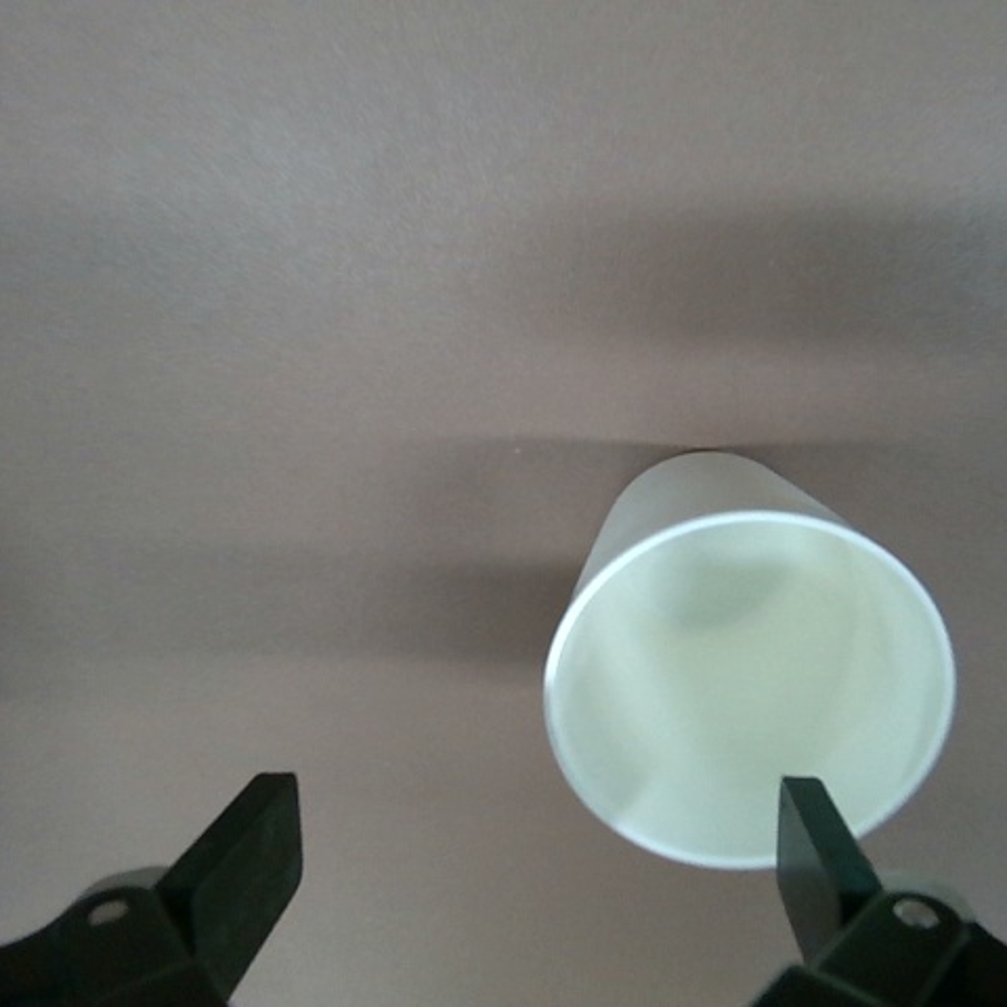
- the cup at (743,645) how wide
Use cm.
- around 7.4 centimetres
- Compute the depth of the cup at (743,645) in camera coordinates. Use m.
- around 0.226 metres
